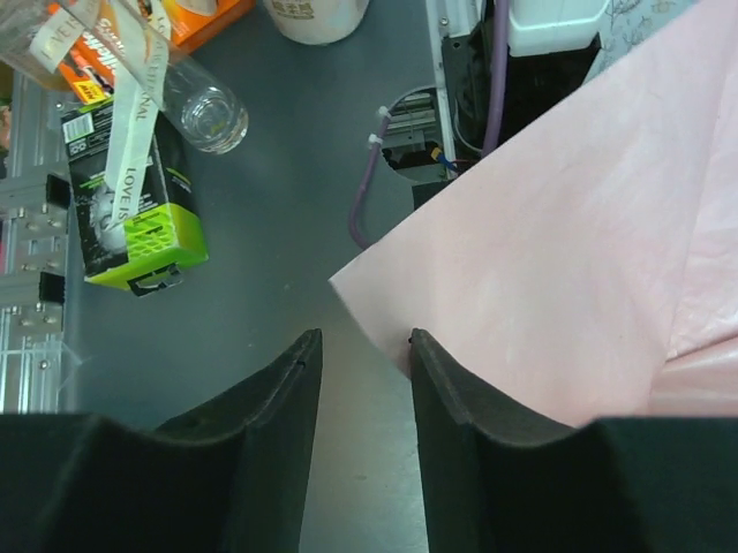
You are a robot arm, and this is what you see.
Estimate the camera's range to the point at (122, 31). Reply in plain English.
The camera sees the point at (122, 31) at a depth of 32.1 centimetres.

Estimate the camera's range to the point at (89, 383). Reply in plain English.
The camera sees the point at (89, 383) at a depth of 45.0 centimetres.

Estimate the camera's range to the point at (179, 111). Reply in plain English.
The camera sees the point at (179, 111) at a depth of 40.3 centimetres.

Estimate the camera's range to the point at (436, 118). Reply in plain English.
The camera sees the point at (436, 118) at a depth of 43.4 centimetres.

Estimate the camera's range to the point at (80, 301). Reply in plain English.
The camera sees the point at (80, 301) at a depth of 46.9 centimetres.

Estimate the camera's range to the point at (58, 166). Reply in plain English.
The camera sees the point at (58, 166) at a depth of 48.9 centimetres.

